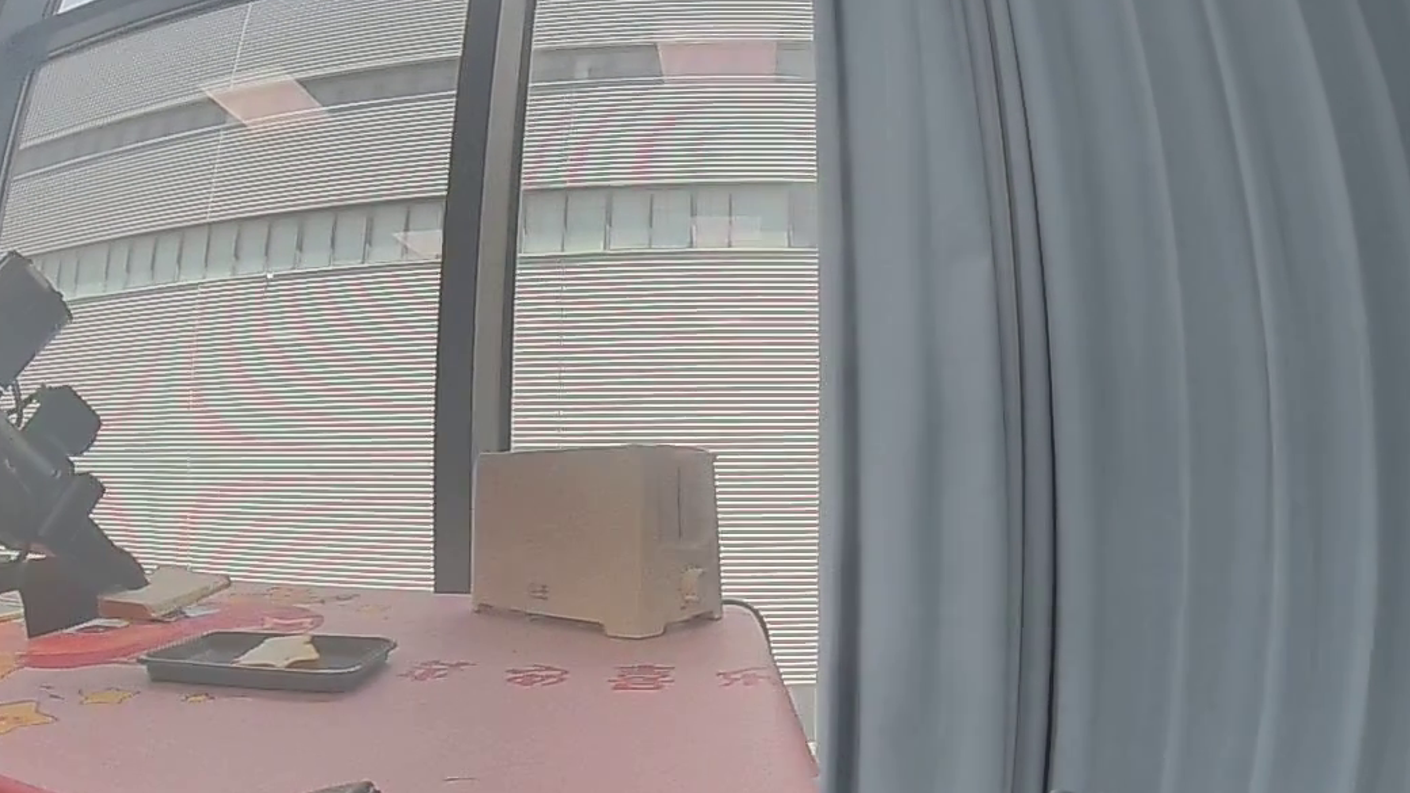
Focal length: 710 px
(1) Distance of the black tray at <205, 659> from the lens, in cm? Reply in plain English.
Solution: 40.8 centimeters, roughly.
